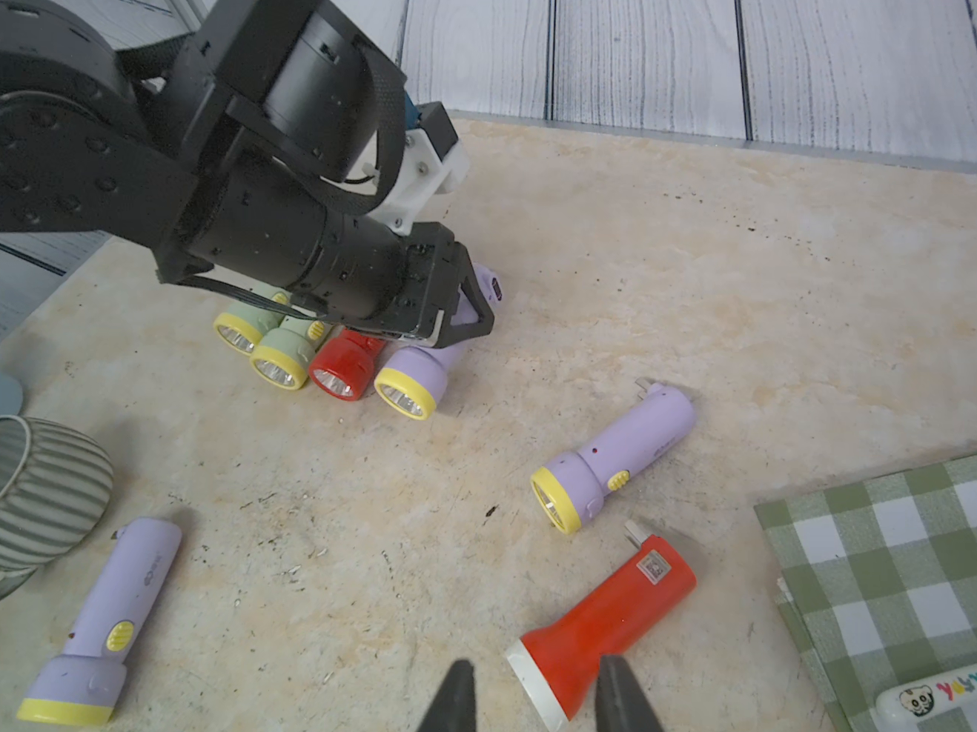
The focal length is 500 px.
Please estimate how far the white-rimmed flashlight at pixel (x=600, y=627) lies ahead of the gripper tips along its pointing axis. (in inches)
About 5.1 in
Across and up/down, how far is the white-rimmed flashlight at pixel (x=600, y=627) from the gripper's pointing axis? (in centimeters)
3.1 cm to the right; 14.7 cm down
